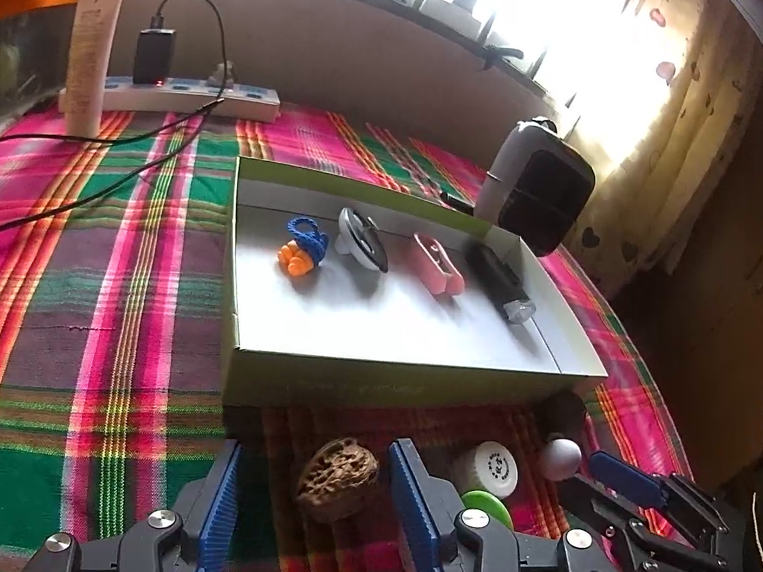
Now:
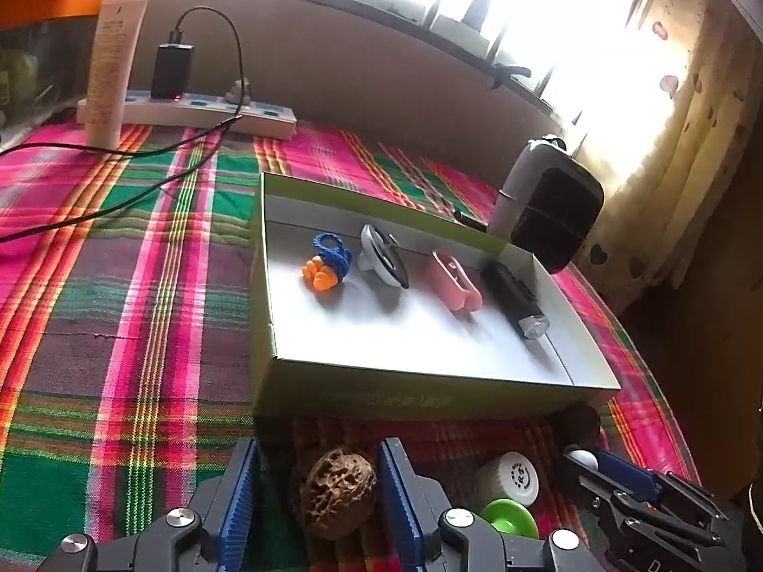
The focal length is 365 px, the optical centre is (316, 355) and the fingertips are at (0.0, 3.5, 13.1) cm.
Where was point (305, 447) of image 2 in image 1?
[275, 437]
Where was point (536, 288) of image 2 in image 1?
[522, 272]
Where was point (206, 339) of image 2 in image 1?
[178, 328]
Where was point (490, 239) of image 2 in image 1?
[475, 222]
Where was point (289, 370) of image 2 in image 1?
[253, 360]
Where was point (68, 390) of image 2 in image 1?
[44, 383]
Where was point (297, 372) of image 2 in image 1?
[262, 362]
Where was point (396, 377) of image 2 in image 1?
[372, 366]
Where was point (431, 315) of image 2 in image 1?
[411, 300]
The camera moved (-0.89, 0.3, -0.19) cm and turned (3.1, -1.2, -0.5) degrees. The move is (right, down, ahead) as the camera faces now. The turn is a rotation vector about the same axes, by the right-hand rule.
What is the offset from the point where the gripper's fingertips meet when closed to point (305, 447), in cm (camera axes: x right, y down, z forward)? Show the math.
In image 1: (275, 437)
Lens distortion: small
Without the rotation = (275, 437) rotated by (-3.1, 1.2, 0.5) degrees = (281, 457)
Shift in x = 281 - 305 = -24 px
Pixels from centre = 281 - 316 = -35 px
Depth = (focal length · move right - pixels from centre · move ahead) / shift = (365 · (-0.89) - (-35) · (-0.19)) / (-24) = (-324.85 - 6.65) / (-24) = -331.5 / (-24) = 13.8 cm
Right of the camera = (x - centre x) · depth / focal length = (305 - 316) · 13.8 / 365 = -0.4 cm
Down from the camera = (y - centre y) · depth / focal length = (447 - 355) · 13.8 / 365 = 3.5 cm
Offset = (right, down, depth) - fingertips = (-0.4, 3.5, 13.8) - (0.0, 3.5, 13.1) = (-0.4, 0.0, 0.7) cm
Between the fingers? maybe
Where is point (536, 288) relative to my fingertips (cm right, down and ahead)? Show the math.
In image 1: (522, 272)
Lens distortion: too large to triangulate
Depth by eye ≈ 27.0 cm
Right of the camera ≈ 18.9 cm
Down from the camera ≈ -5.8 cm
Offset = (right, down, depth) - fingertips = (18.9, -5.8, 27.0) - (0.0, 3.5, 13.1) = (18.9, -9.3, 13.9) cm
Between the fingers? no
